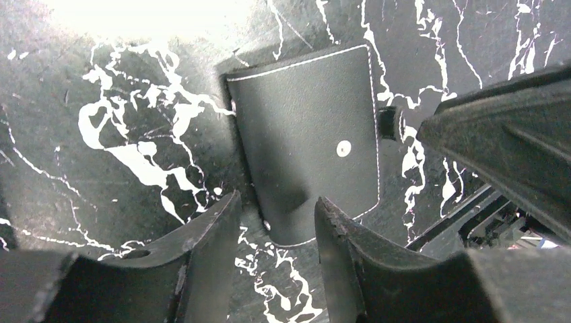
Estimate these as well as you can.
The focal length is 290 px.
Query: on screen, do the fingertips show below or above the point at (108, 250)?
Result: Above
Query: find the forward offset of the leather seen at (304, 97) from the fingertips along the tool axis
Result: 1.6 inches
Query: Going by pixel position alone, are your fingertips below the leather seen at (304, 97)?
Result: Yes
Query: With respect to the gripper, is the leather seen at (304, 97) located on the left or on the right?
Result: Right
